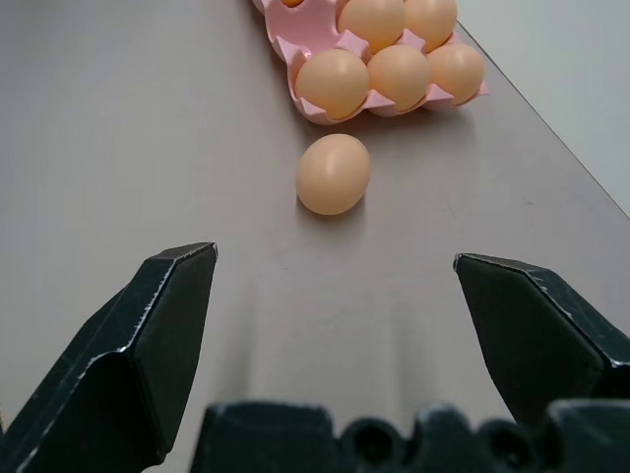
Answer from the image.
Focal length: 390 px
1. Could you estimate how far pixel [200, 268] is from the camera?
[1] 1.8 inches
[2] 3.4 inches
[2]
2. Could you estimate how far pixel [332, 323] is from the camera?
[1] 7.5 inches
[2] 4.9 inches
[1]
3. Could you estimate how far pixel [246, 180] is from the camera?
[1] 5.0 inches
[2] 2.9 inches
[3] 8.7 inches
[3]
